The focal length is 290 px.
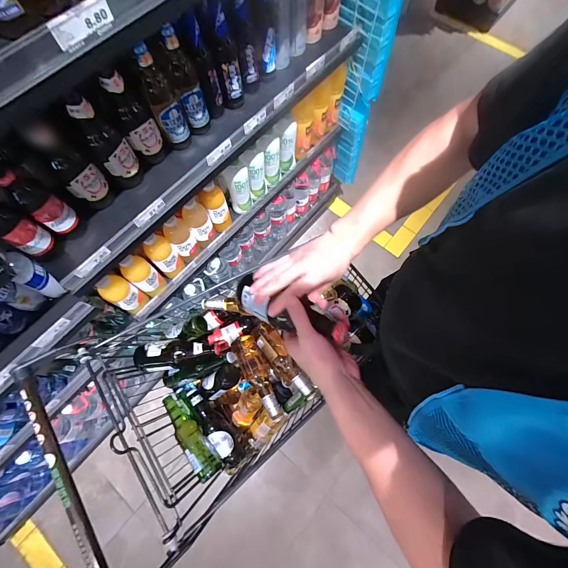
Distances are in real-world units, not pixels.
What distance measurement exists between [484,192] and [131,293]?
2.964ft

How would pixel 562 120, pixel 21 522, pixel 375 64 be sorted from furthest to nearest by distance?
pixel 21 522
pixel 375 64
pixel 562 120

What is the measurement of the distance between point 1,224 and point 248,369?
23.82 inches

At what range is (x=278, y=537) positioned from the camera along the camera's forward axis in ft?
3.918

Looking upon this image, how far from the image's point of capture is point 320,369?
1.237 feet

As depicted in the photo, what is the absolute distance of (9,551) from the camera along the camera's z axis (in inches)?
47.25

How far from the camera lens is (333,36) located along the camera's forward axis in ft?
3.213

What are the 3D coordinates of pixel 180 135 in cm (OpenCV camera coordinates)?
(-27.4, -39.3, 77.6)

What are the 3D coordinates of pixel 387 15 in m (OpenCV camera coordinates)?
(0.317, -0.823, 0.897)

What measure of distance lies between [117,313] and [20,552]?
1.123m

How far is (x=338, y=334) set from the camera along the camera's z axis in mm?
386

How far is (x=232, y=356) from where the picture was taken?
0.749 meters

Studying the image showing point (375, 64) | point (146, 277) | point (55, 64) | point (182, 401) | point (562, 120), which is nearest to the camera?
point (562, 120)

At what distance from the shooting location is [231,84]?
80.0 centimetres

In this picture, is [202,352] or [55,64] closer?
[55,64]

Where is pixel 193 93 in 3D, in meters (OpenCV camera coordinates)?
(-0.228, -0.478, 0.737)

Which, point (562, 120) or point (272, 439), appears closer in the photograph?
point (562, 120)

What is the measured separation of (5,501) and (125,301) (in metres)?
0.825

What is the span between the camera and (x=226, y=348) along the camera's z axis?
78.7cm

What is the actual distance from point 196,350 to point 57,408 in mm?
589

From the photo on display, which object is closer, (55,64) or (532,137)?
(532,137)

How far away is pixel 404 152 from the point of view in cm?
43.2

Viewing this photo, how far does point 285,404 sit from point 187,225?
0.614m
